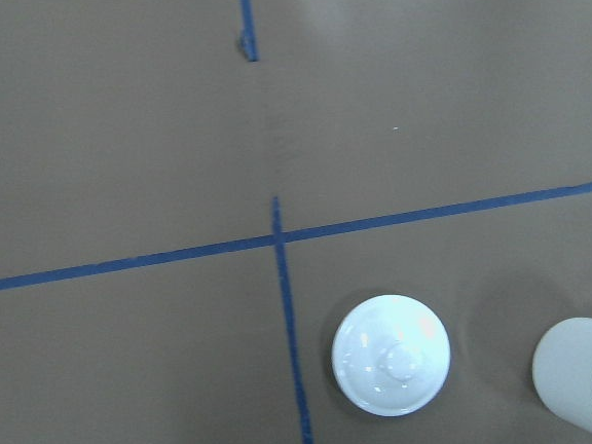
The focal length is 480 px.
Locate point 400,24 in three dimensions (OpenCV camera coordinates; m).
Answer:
(0.106, -0.202, 0.486)

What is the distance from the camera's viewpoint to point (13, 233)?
1.423 feet

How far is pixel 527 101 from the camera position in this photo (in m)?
0.487

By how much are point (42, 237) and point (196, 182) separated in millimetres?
148

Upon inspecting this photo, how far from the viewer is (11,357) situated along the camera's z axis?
423 millimetres

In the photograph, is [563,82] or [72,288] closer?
[72,288]

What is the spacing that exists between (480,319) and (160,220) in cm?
31.8

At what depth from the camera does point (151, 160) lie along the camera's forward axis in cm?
45.0

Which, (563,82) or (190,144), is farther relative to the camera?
(563,82)

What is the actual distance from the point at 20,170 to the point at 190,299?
0.652 feet

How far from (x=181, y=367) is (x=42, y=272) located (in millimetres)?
153

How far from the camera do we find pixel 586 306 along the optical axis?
470 millimetres

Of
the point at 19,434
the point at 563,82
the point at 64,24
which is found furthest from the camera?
the point at 563,82

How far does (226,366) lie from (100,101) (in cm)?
27.6

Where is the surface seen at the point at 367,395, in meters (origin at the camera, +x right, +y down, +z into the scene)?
(0.063, 0.153, 0.423)

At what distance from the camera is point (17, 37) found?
1.488ft

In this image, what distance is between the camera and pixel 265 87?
467 millimetres

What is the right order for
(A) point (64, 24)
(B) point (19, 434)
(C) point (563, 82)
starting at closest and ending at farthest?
(B) point (19, 434)
(A) point (64, 24)
(C) point (563, 82)

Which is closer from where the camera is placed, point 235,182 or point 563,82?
point 235,182

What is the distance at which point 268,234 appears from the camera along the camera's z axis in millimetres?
451

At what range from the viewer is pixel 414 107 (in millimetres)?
476

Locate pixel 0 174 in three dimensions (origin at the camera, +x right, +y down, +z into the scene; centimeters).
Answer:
(-27.3, -4.4, 43.9)

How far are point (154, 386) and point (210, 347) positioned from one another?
5.9 centimetres
